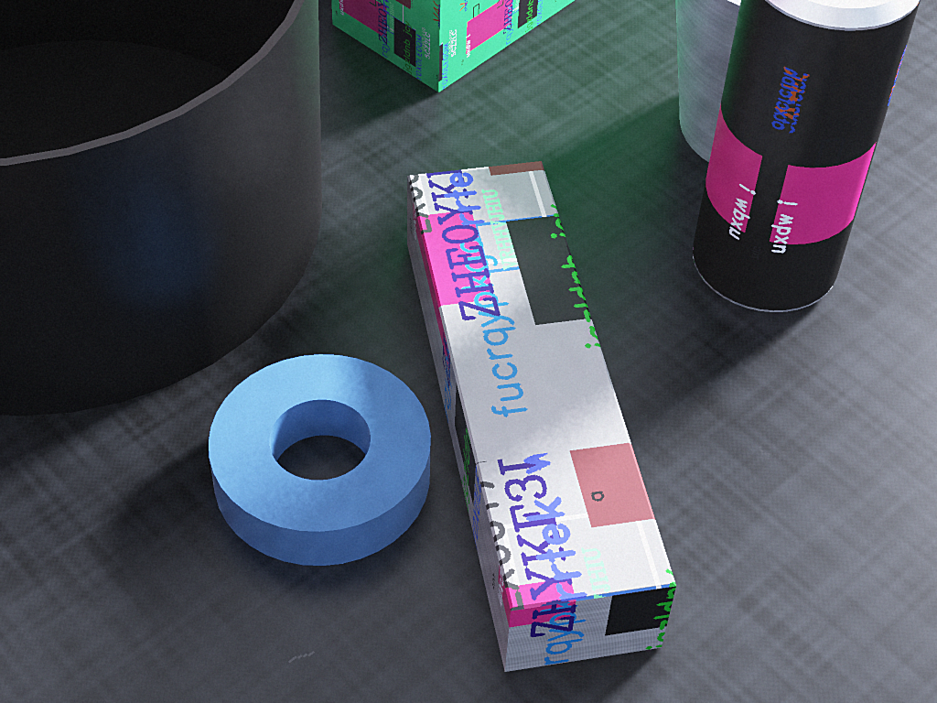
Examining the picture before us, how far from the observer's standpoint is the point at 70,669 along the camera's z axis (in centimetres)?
47.5

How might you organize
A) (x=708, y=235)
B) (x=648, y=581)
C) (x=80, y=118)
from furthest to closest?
(x=80, y=118) > (x=708, y=235) > (x=648, y=581)

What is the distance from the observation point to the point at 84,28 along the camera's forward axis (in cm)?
65.0

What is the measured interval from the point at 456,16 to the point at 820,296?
17.9 centimetres

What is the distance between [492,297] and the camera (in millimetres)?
526

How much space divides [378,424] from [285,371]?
0.038 m

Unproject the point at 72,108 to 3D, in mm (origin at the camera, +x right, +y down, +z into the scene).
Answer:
(-155, -95, 628)

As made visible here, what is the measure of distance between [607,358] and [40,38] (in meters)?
0.272

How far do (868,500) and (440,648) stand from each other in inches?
5.91

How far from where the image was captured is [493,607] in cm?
48.4

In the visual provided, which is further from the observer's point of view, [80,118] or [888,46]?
[80,118]

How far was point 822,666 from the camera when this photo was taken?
0.483m

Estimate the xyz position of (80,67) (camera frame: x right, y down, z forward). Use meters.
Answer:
(-0.155, -0.114, 0.644)

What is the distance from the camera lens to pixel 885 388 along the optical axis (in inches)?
21.80

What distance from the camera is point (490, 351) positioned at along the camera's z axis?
0.511m

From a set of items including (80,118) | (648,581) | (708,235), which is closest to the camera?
(648,581)

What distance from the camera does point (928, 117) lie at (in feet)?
2.118

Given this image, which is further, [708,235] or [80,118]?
[80,118]

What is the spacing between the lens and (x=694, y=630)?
0.490 m

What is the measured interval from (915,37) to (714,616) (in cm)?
30.5

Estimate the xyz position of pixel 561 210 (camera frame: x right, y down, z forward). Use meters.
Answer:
(0.035, -0.053, 0.605)

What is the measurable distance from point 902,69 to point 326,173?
24.4 centimetres

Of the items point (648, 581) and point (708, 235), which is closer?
point (648, 581)
